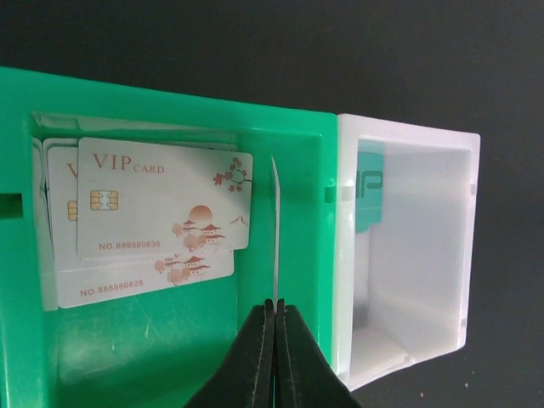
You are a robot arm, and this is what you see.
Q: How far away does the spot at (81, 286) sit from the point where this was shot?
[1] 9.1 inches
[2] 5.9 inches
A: 2
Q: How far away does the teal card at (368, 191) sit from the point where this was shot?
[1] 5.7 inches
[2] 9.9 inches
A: 2
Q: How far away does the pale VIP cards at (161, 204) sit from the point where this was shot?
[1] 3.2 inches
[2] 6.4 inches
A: 2
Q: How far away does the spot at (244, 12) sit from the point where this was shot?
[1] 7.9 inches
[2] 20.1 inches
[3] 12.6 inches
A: 1
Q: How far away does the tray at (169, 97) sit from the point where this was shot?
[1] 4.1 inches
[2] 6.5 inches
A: 1
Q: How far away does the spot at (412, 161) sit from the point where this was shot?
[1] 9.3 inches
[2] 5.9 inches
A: 1
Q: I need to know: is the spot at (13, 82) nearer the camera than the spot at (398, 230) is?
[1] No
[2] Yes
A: 2
